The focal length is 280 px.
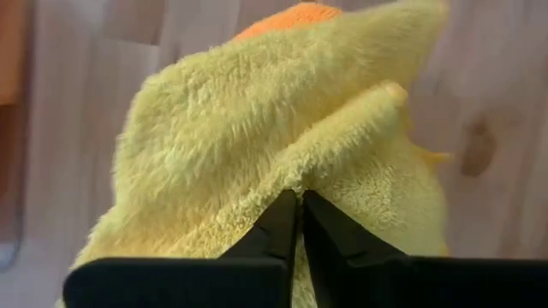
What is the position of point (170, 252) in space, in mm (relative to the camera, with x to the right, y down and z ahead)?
(-42, 39, 111)

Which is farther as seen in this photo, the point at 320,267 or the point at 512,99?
the point at 512,99

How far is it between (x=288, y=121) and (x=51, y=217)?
17.2cm

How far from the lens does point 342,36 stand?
0.338 feet

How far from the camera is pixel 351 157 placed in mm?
103

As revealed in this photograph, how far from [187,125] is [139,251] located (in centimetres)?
5.6

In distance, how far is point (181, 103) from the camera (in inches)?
4.39

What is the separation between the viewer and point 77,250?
176mm

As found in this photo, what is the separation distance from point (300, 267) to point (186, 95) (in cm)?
7.9

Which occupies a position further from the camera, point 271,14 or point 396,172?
point 271,14

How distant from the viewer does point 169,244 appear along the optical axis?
0.369 feet

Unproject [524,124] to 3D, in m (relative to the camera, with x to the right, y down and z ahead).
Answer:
(0.141, -0.018, 0.156)

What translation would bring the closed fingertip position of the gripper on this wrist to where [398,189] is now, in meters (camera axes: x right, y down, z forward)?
(0.039, -0.006, 0.001)

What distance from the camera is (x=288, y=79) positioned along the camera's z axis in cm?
10.4

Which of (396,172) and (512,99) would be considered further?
(512,99)

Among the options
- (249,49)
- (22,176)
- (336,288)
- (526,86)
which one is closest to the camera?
(336,288)

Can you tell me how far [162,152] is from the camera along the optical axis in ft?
0.368

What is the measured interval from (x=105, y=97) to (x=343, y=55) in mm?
145

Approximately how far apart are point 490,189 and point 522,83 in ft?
0.204

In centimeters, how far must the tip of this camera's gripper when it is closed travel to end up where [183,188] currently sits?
4.7

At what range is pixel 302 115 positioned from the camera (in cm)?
10.7

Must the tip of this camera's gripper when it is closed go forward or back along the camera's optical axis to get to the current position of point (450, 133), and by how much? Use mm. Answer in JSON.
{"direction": "forward", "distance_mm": 49}

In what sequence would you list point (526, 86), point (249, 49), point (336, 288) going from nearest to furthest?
point (336, 288)
point (249, 49)
point (526, 86)

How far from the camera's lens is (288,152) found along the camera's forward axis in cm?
10.6

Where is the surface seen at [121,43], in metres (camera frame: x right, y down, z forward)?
(-0.094, -0.069, 0.166)

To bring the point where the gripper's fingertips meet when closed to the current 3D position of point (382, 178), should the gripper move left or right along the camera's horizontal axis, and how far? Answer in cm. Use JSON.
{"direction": "right", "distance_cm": 3.1}

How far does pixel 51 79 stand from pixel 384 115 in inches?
7.65
